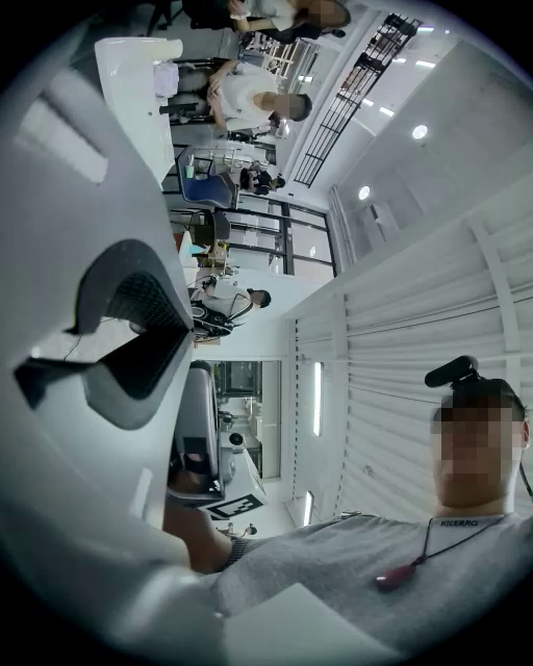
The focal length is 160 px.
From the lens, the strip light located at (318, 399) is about 2.31 m away.
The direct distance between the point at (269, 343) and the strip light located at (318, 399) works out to 2.03 m.
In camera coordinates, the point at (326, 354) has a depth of 2.78 m.
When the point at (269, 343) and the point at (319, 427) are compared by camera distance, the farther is the point at (269, 343).
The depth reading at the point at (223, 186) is 1.22 m.
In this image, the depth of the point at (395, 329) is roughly 1.50 m.
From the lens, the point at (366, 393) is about 1.82 m away.
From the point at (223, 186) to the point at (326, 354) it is 2.86 m.
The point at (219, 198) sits 1.19 m from the camera.
